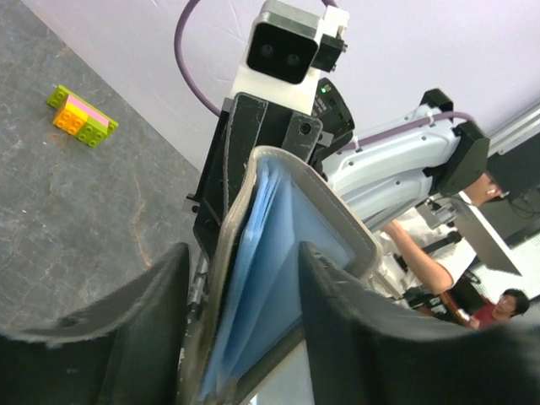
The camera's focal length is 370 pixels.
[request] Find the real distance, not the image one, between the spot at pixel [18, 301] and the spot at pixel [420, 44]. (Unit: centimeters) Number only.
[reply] 74.2
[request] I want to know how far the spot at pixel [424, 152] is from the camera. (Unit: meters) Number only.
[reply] 0.431
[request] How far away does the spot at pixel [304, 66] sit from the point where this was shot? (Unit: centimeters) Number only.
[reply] 24.1
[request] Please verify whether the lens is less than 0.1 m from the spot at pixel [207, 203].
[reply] No.
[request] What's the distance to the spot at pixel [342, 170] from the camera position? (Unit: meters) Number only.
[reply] 0.406
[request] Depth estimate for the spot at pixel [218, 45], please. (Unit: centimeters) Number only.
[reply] 68.2
